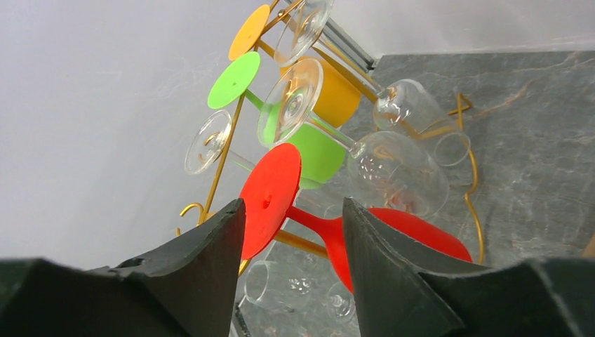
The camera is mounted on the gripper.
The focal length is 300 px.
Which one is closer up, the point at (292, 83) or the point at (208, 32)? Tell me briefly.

The point at (292, 83), by the look of it.

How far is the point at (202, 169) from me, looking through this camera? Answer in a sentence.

The camera is 26.5 centimetres from the point at (202, 169).

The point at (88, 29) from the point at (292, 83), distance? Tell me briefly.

About 48.7 centimetres apart.

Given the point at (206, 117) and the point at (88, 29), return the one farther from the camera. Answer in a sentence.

The point at (206, 117) is farther.

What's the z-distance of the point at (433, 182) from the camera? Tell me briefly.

27.9 centimetres from the camera.

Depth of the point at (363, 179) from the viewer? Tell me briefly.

Somewhere near 26.7 centimetres.

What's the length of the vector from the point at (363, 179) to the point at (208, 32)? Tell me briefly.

Around 49.4 centimetres.

